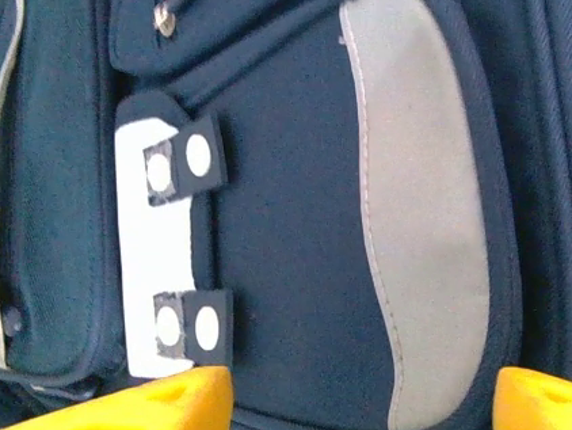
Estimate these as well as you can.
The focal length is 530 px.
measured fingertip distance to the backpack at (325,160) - 0.072 m
